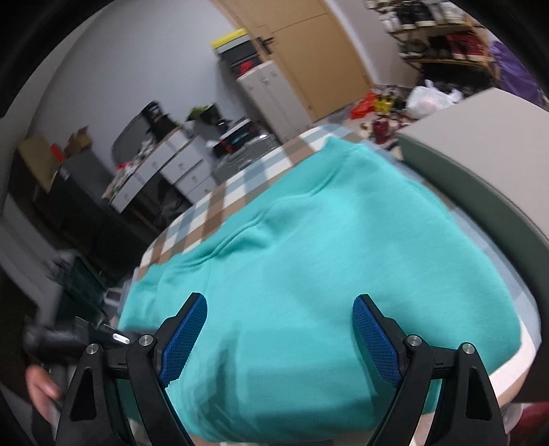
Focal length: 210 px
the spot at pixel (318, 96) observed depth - 1.66 metres
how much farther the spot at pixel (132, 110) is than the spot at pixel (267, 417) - 1.23 metres
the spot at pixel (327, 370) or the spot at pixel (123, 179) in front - the spot at pixel (327, 370)
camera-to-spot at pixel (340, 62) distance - 1.45 metres
